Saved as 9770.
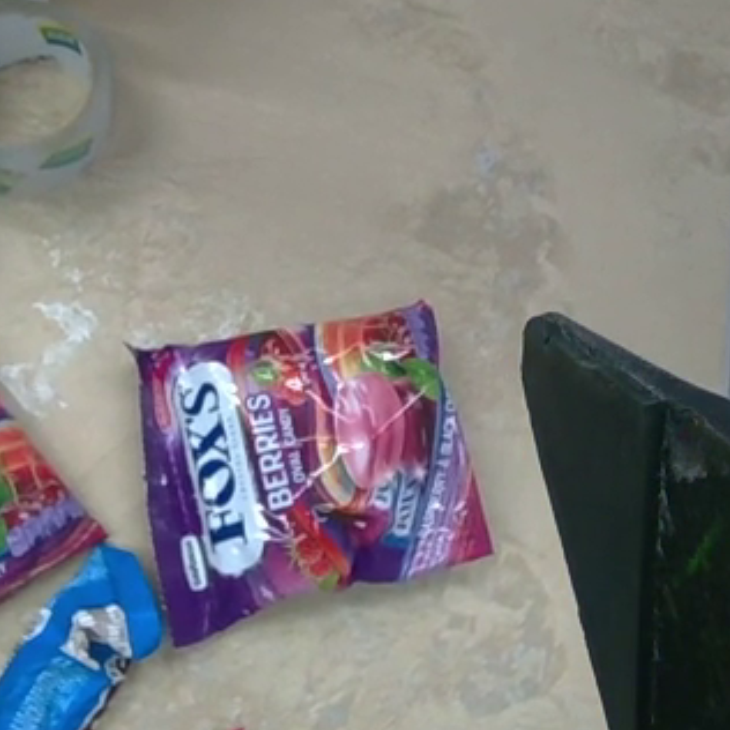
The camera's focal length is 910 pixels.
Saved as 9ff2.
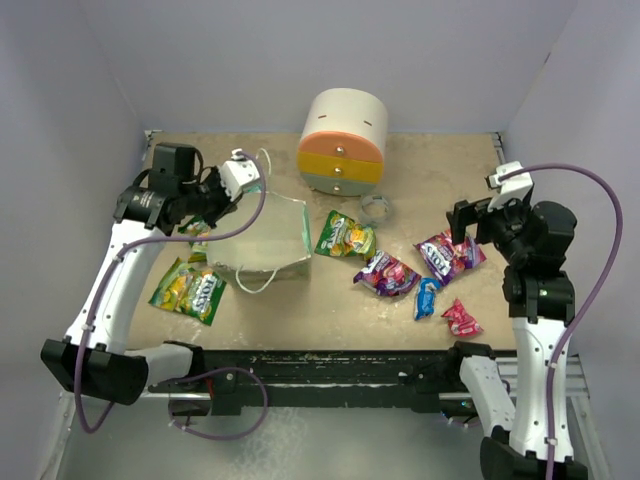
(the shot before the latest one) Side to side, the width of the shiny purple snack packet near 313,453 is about 5.8 inches.
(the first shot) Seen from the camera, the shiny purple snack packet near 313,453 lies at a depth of 15.9 inches.
